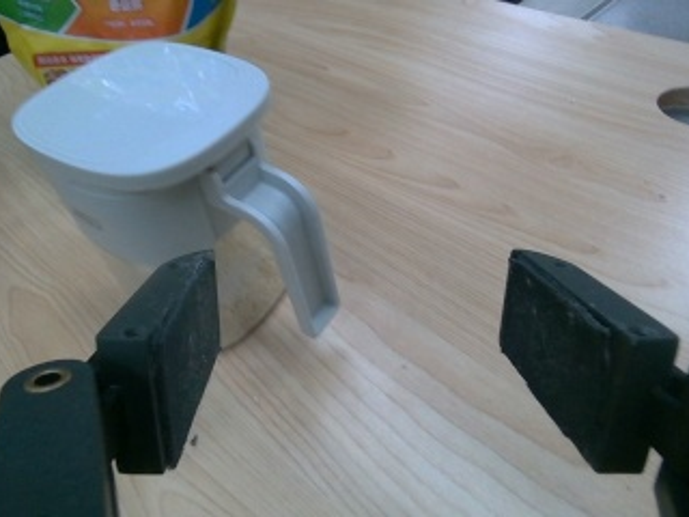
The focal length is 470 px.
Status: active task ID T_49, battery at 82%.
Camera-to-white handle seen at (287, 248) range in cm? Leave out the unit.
16.4
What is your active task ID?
T_49
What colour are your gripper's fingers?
Black
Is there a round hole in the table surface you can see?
Yes
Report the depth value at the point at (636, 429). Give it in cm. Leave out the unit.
7.2
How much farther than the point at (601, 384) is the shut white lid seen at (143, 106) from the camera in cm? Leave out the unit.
8.5
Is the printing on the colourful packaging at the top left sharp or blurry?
Blurry
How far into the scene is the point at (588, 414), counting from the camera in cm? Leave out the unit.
7.7
